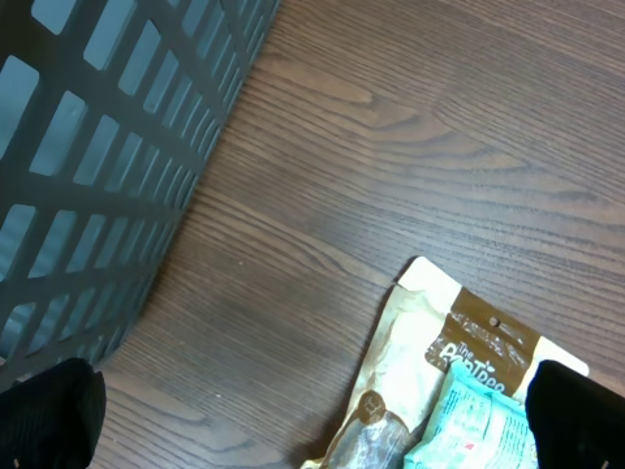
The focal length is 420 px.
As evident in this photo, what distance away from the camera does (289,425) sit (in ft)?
1.066

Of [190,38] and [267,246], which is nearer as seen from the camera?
[190,38]

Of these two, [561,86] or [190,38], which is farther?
[561,86]

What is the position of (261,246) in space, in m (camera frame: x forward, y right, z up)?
(0.331, -0.040, -0.010)

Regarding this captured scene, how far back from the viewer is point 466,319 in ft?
1.037

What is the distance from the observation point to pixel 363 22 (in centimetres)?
33.7

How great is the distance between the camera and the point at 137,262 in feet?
0.855

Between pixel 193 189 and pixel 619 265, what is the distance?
1.072ft

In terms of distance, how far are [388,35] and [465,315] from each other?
0.225 meters

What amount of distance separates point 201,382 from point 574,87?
0.369 metres

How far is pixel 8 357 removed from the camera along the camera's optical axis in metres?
0.159

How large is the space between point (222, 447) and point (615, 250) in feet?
1.104

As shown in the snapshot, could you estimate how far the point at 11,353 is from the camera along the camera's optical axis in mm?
159

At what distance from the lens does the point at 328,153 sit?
33.3 cm

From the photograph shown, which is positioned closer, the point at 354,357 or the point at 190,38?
the point at 190,38

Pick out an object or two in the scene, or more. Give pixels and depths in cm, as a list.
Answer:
- snack bag (430, 352): 30.6 cm

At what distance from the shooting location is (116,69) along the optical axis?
145 mm

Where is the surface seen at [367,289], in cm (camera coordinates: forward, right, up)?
(32.7, 4.2, -4.3)
